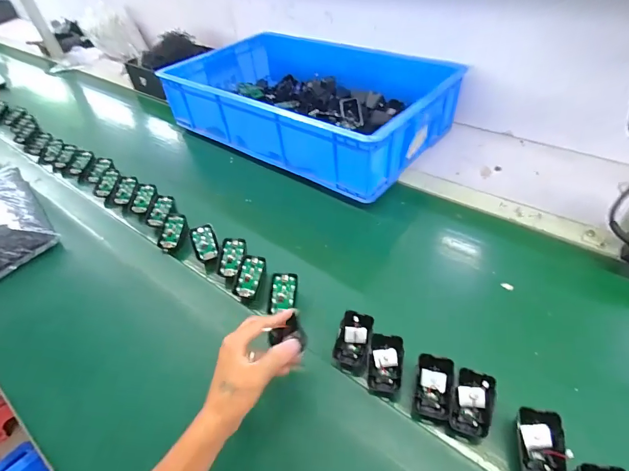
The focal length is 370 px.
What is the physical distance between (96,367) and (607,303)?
32.32 inches

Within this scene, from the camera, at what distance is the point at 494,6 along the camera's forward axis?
0.81 meters

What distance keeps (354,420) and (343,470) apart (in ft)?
0.18

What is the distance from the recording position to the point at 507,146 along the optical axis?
0.84 metres

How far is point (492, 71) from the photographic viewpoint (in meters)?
0.87

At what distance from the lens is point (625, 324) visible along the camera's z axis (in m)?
0.60

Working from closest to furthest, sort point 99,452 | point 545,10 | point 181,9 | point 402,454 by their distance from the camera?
point 402,454 → point 99,452 → point 545,10 → point 181,9

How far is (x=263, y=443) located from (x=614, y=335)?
605 millimetres

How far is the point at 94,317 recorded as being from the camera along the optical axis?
1.932ft

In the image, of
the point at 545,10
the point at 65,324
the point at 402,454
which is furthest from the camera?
the point at 545,10

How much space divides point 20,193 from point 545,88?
1.19 metres

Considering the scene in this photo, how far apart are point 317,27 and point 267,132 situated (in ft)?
1.45

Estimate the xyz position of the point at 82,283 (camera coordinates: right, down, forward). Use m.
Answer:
(-0.404, 0.084, 0.638)

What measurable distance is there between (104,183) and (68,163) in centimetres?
16.6

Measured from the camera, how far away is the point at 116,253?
694 millimetres

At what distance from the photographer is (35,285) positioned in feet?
2.07

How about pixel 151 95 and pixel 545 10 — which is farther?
pixel 151 95

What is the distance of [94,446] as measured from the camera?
1.596 ft

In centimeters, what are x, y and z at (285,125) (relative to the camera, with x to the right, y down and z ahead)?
(-5.8, -22.0, 72.6)

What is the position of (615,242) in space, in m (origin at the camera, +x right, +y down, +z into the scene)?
(0.471, 0.012, 0.570)

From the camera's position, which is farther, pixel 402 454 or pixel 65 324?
pixel 65 324

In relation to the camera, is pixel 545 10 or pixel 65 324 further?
pixel 545 10

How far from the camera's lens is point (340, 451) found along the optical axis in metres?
0.45
